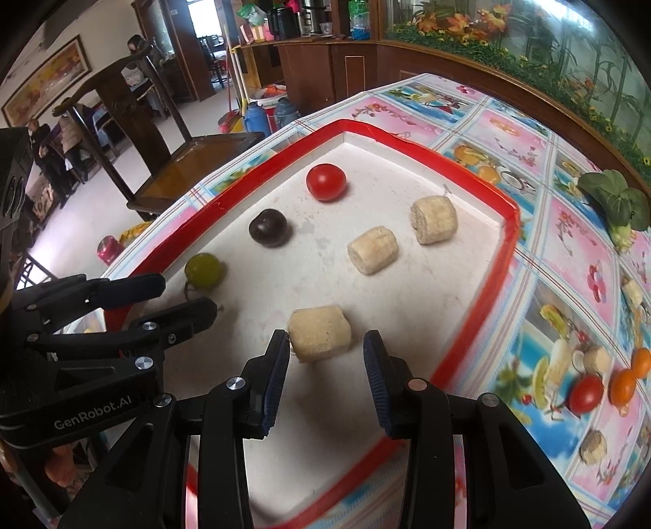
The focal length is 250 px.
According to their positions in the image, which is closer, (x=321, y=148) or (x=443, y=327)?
(x=443, y=327)

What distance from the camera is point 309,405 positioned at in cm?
12.7

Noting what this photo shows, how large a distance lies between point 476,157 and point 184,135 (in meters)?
1.041

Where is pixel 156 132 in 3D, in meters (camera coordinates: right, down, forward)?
(-0.607, -0.507, 0.654)

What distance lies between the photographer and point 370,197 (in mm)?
200

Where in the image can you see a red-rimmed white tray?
(508, 227)

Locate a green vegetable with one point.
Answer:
(616, 200)

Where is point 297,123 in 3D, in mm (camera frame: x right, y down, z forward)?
(-31, -176, 258)

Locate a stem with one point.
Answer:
[187, 290]

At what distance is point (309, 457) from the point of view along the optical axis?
0.365 ft

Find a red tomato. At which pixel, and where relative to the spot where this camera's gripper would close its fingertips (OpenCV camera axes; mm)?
(326, 182), offset (1, -105, 54)

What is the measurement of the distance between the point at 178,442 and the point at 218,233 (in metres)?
0.174

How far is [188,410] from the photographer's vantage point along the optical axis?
2.52 inches

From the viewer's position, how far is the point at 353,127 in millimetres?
225

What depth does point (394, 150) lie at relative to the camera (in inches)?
8.36

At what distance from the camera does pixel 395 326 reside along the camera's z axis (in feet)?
0.480

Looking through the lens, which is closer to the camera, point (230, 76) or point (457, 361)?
point (457, 361)

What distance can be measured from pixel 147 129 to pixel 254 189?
81.6cm

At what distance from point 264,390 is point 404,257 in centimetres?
13.1

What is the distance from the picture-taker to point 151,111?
7.853 feet

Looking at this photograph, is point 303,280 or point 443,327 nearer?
point 443,327

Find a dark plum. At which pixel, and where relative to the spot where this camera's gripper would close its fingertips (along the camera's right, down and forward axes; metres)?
(269, 227), offset (-0.039, -0.067, 0.039)
